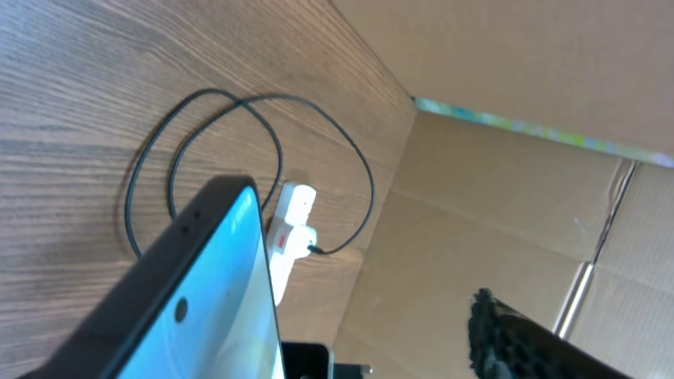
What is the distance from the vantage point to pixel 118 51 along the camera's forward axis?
11.15 inches

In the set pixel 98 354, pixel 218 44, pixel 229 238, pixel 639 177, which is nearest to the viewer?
pixel 98 354

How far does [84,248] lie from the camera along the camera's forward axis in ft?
1.019

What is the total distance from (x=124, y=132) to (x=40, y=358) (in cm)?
22.1

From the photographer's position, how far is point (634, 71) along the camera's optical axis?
1.287 ft

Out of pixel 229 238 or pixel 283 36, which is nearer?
pixel 229 238

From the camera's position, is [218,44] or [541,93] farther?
[541,93]

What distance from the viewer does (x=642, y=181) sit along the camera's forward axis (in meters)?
0.625

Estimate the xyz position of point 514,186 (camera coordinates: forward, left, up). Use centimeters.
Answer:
(73.1, -37.8, 0.7)

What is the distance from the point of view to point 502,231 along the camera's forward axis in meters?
0.732

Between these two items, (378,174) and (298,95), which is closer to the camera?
(298,95)

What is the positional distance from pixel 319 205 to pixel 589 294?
0.537 meters

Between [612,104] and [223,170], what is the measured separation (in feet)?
1.787

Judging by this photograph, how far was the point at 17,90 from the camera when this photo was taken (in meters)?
0.240

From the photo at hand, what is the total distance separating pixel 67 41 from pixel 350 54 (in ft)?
1.271

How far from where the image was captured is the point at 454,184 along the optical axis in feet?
2.617

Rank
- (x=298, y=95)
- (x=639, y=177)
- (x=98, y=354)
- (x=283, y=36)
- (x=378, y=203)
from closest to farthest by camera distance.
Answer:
(x=98, y=354)
(x=283, y=36)
(x=298, y=95)
(x=639, y=177)
(x=378, y=203)

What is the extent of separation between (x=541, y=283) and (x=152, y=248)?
0.787m

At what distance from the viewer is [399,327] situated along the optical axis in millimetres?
819

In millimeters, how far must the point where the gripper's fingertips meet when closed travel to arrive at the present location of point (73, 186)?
297

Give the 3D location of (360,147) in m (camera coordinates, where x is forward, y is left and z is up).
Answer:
(0.682, -0.045, 0.084)

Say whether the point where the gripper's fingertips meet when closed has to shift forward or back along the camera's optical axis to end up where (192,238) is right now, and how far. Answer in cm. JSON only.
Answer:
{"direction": "back", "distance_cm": 4.0}

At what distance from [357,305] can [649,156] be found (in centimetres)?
68.7

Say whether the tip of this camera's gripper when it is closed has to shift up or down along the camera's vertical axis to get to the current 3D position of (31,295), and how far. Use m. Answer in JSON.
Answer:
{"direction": "down", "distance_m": 0.056}

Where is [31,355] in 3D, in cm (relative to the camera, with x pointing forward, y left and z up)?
(30.2, 27.3, -14.7)

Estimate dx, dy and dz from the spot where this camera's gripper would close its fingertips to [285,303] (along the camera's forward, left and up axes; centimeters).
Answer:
(54.1, 9.6, -17.8)

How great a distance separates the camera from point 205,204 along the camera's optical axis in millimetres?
64
